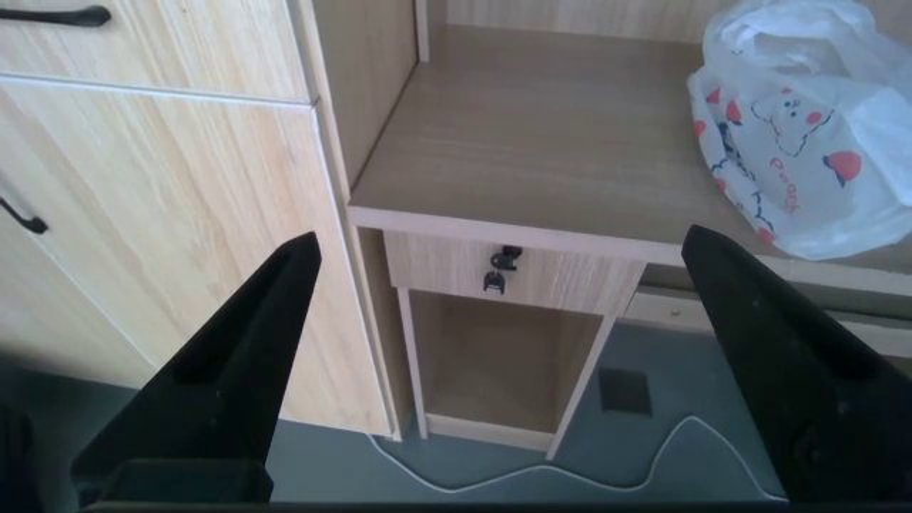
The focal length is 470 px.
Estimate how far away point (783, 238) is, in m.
0.419
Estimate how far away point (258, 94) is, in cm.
39.7
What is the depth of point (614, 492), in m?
0.944
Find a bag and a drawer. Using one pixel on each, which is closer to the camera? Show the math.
Bag: pixel (800, 87), depth ≈ 40.6 cm
Drawer: pixel (559, 280), depth ≈ 52.9 cm
Depths: 40.6 < 52.9
Closer to the camera: bag
